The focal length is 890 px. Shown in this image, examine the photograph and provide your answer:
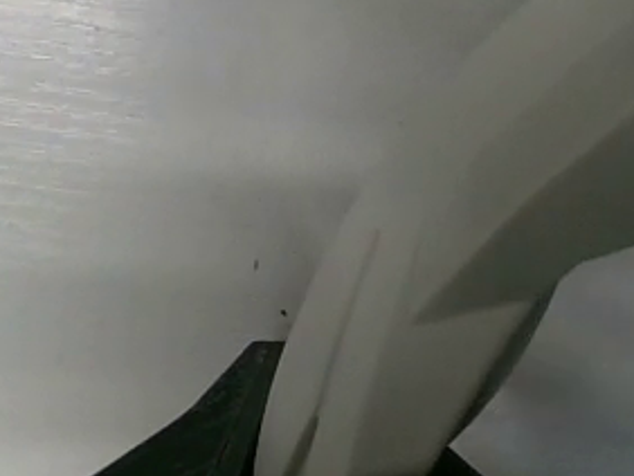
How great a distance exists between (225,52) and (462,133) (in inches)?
2.75

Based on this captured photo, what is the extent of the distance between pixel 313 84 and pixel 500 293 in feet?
0.253

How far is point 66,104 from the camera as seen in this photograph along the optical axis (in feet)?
0.468

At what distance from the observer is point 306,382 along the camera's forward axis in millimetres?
89

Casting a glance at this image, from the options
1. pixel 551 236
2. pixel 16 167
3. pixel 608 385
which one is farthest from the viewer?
pixel 608 385

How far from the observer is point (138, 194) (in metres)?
0.147

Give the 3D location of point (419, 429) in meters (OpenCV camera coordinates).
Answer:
(0.009, 0.017, 0.078)

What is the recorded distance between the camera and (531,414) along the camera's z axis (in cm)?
16.5

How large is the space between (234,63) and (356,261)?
66 millimetres

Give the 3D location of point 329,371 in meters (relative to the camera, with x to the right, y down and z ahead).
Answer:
(0.001, 0.013, 0.085)

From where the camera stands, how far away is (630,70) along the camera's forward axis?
0.073 meters

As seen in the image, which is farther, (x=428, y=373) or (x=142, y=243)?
(x=142, y=243)

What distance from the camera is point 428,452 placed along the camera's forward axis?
7.9 centimetres

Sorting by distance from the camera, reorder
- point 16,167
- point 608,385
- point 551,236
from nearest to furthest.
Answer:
point 551,236 < point 16,167 < point 608,385

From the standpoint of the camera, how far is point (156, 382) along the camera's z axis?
15.6 cm

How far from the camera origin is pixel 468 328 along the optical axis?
0.077 metres

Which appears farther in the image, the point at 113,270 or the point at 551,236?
the point at 113,270

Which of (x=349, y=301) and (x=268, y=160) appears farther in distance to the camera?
(x=268, y=160)

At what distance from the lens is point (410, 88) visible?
0.147 metres

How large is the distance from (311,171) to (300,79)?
15mm

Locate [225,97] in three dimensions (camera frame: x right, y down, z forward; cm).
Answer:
(-1.5, -2.3, 14.5)

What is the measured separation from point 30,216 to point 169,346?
32 millimetres

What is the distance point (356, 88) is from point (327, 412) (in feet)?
0.248
